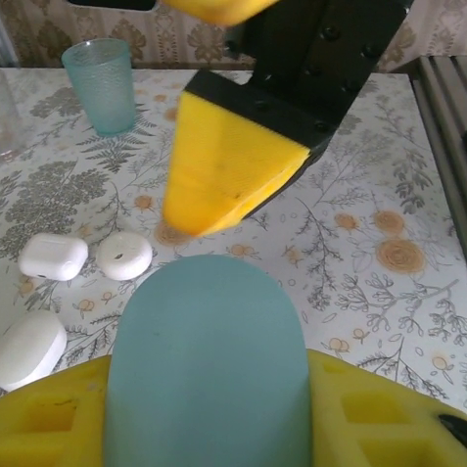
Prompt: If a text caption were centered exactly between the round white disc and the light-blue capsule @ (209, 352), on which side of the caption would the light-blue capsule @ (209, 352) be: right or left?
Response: right

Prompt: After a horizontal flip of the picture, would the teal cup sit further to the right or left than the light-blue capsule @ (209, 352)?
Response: right

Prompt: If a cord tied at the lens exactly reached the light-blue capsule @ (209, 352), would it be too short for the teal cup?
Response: yes

